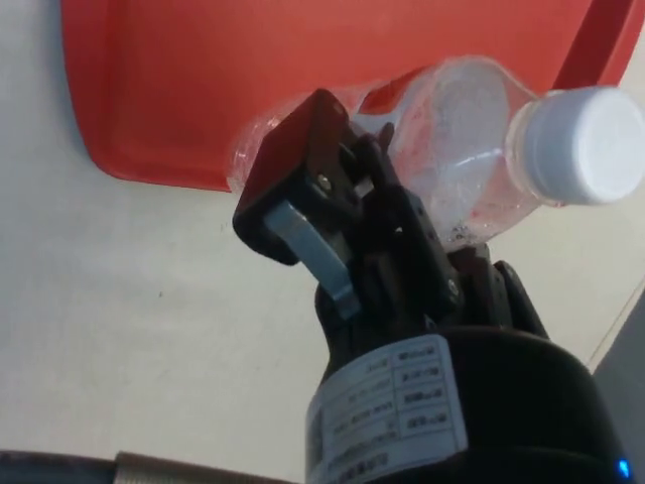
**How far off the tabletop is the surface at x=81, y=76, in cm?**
2.6 cm

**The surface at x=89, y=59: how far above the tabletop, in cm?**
2.7 cm

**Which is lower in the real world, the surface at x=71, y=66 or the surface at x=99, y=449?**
the surface at x=99, y=449

